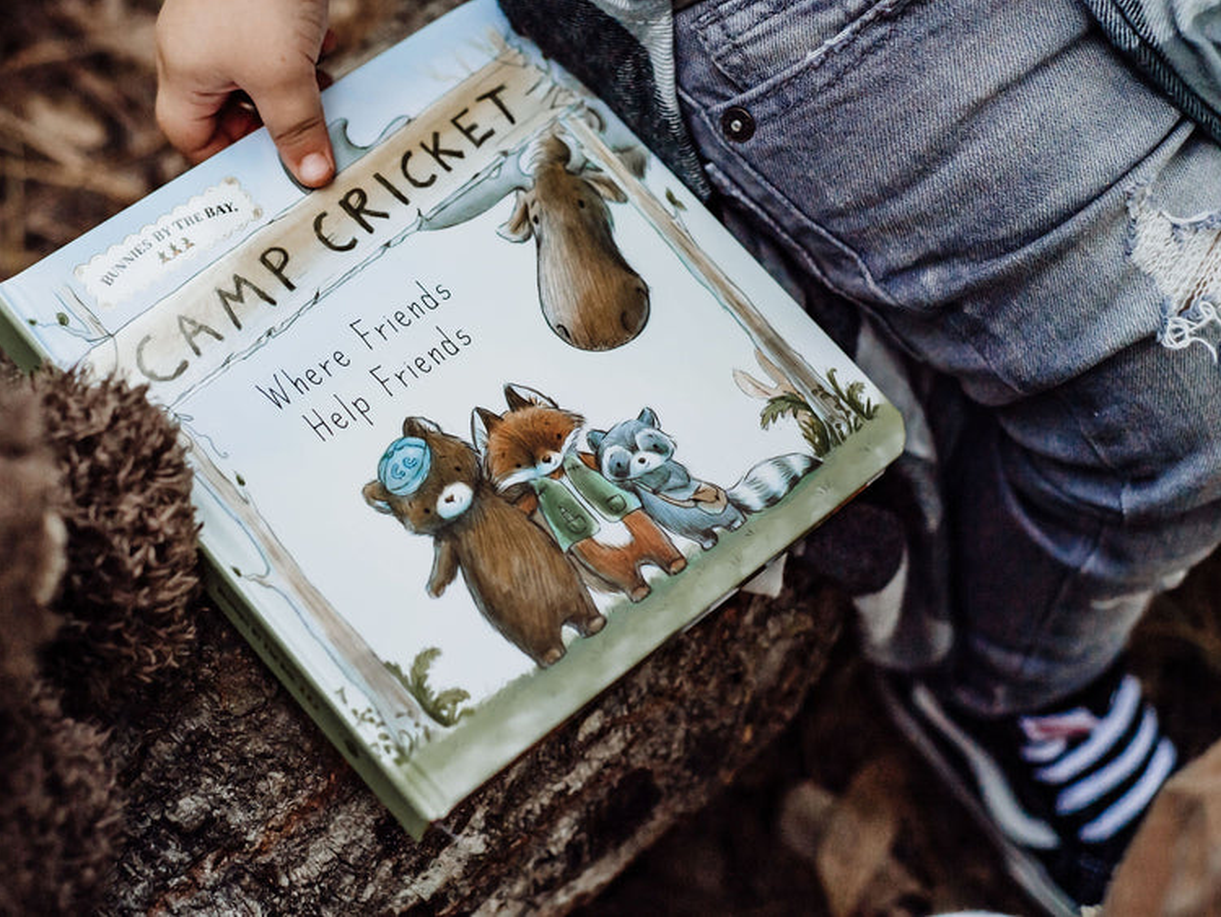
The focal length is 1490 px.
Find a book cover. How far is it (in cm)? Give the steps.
Location: (458, 399)
Edges: (91, 232), (778, 552)
Size in the image = sqrt((778 - 91)**2 + (552 - 232)**2) = 758 px
Actual size ~ 19.5 cm
Depth = focal length * actual size / size in the image = 1490 * 19.5 / 758 = 38.3 cm
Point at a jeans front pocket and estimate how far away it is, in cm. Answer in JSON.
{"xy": [792, 17], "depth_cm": 38.9}
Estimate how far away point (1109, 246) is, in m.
0.387
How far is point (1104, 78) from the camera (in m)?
0.389
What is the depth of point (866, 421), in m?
0.403
